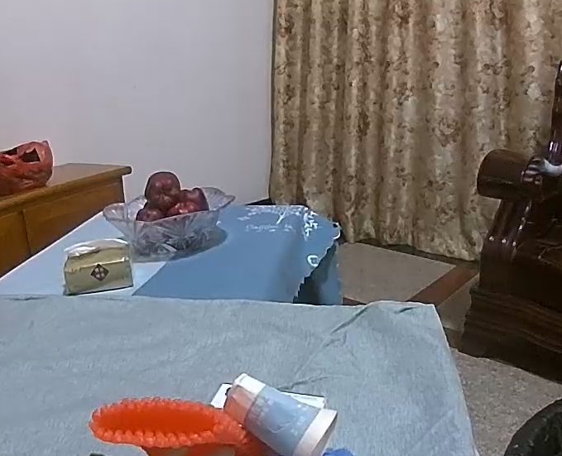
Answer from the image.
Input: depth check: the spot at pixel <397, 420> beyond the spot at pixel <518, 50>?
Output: No
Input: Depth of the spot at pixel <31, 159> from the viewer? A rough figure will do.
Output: The spot at pixel <31, 159> appears at a camera distance of 1.6 m.
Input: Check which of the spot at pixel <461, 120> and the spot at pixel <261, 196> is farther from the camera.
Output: Comparing how far the spot at pixel <461, 120> and the spot at pixel <261, 196> are from the camera, the farther is the spot at pixel <261, 196>.
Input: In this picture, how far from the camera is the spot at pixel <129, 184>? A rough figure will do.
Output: The z-distance from the camera to the spot at pixel <129, 184> is 2.2 m.
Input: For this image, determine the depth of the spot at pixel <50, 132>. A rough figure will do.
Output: The range from the camera to the spot at pixel <50, 132> is 1.9 m.
